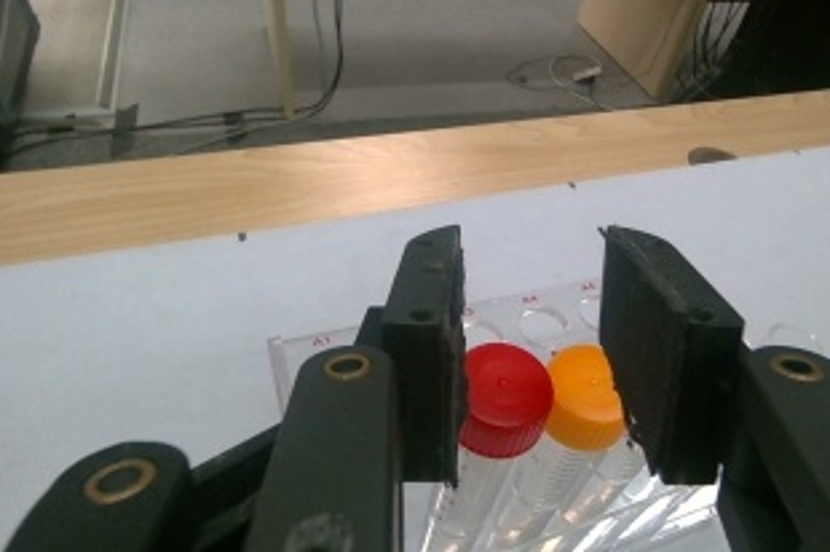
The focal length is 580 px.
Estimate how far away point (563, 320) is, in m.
0.29
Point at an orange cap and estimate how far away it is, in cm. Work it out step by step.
Location: (585, 416)
Opposite edges: (585, 347), (585, 448)
Span in the image = 448 − 347 = 101 px
Real span ≈ 2.0 cm
Depth = focal length × real span / span in the image = 580 × 2.0 / 101 = 11.5 cm
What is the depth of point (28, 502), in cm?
20.3
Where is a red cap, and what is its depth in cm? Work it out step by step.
Location: (507, 376)
Opposite edges: (502, 455), (512, 346)
Span in the image = √((512 − 502)² + (455 − 346)²) = 109 px
Real span ≈ 1.8 cm
Depth = focal length × real span / span in the image = 580 × 1.8 / 109 = 9.6 cm
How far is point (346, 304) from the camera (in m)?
0.28
